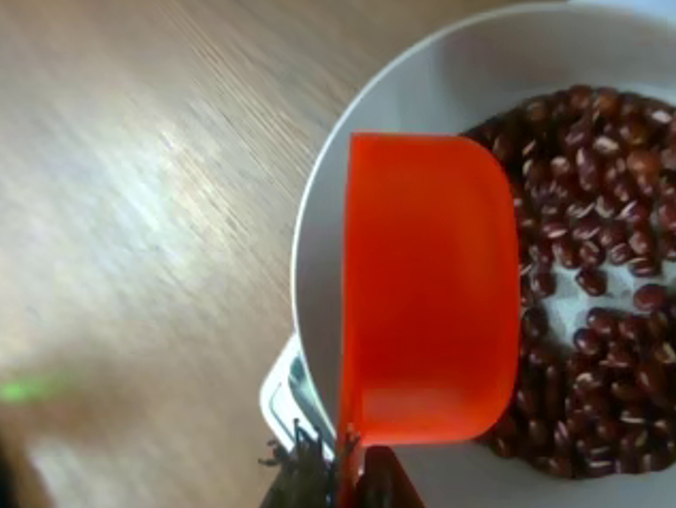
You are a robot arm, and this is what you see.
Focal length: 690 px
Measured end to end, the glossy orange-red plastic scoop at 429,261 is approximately 5.0 cm.
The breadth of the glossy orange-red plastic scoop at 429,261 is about 2.7 cm.
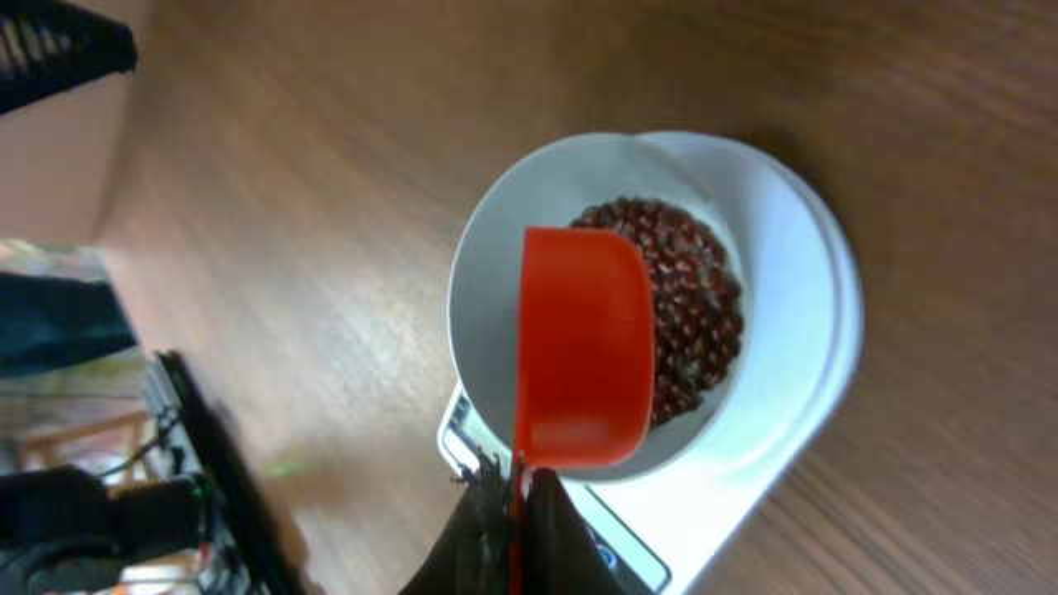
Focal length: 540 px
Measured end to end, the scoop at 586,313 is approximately 5.1 cm.
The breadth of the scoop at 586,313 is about 2.7 cm.
